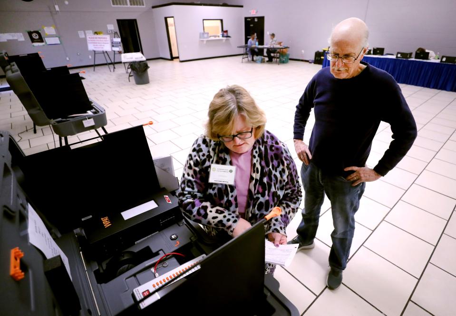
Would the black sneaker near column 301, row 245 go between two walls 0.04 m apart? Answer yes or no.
No.

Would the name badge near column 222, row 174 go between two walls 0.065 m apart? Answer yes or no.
No.

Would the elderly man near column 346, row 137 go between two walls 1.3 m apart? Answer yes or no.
Yes.

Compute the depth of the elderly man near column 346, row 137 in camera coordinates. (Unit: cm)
Somewhere near 132.9 cm.

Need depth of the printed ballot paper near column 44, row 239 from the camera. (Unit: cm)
Its depth is about 69.8 cm.

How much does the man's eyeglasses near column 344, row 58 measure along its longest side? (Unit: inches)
My estimate is 5.7 in.

